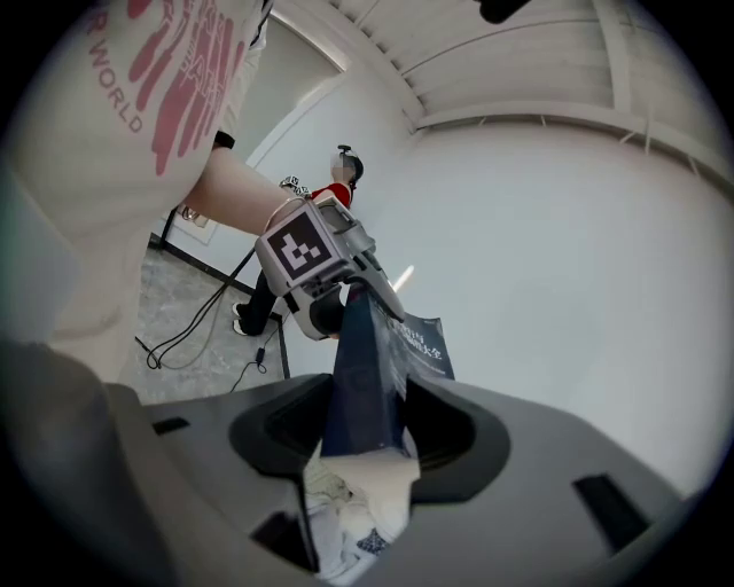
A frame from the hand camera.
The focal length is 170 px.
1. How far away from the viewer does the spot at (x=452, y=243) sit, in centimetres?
Somewhere near 53.5 cm.
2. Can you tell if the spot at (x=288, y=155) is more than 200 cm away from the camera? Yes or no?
no
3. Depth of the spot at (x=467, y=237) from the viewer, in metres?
0.518 m, roughly.
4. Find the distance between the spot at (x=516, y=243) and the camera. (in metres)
Close to 0.441 m.
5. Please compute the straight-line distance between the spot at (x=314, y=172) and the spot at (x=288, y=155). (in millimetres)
The distance is about 262 mm.
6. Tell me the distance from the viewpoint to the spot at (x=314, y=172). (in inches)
Somewhere near 41.2 in.
